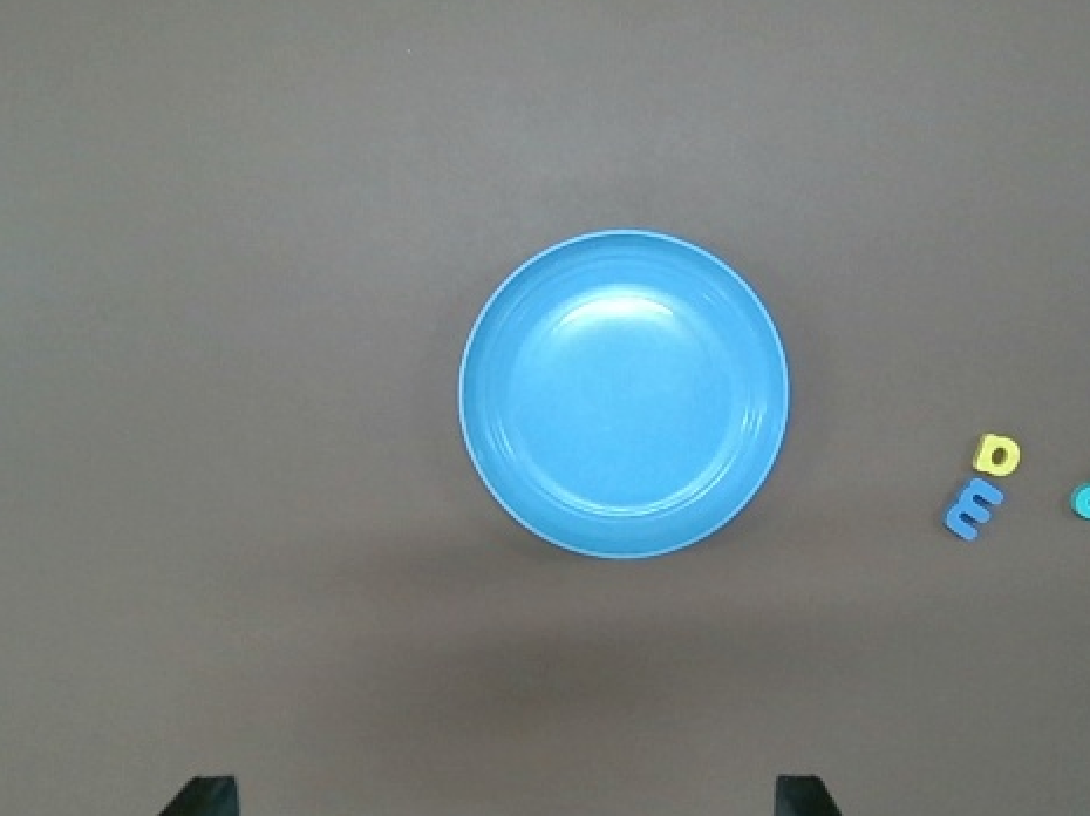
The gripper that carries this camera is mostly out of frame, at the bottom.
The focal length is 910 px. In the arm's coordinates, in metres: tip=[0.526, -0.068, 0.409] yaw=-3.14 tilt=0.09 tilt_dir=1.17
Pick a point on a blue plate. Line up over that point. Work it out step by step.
Blue plate: pixel (624, 374)
Where the gripper would land: (574, 441)
Gap right in the picture ≈ 0.031 m
Gap up in the picture ≈ 0.041 m
Picture right, in the arm's axes = (cos(yaw), sin(yaw)) = (cos(-3.14), sin(-3.14)) = (-1.000, -0.002)
Picture up, in the arm's axes = (-sin(yaw), cos(yaw)) = (0.002, -1.000)
Move = gap right × picture right + gap up × picture up = 0.031 × (-1.000, -0.002) + 0.041 × (0.002, -1.000) = (-0.031, -0.041) m
Target = tip + move = (0.526, -0.068) + (-0.031, -0.041) = (0.495, -0.109) m
Distance to move = √((-0.031)² + (-0.041)²) = 0.051 m
Lined up before moving (within 0.02 m)? 0.051 ≥ 0.02, so no
